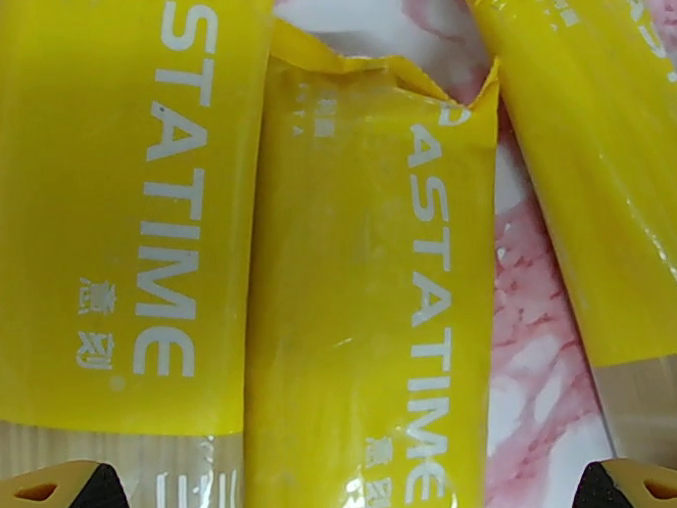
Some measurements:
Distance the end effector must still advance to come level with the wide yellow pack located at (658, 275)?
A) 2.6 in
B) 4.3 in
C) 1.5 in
B
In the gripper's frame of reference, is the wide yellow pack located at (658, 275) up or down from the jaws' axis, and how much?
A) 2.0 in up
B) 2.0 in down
B
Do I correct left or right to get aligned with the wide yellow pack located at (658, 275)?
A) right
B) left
A
